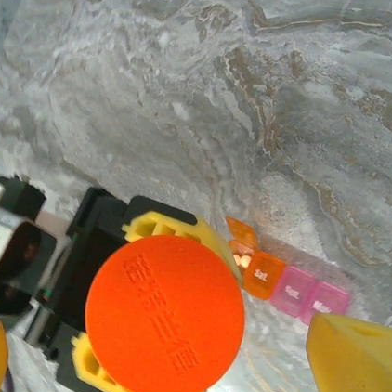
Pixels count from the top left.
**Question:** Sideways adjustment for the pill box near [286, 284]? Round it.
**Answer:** Right by 5 in

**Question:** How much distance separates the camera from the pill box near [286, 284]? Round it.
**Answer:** 13 in

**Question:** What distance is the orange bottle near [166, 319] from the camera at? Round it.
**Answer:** 5 in

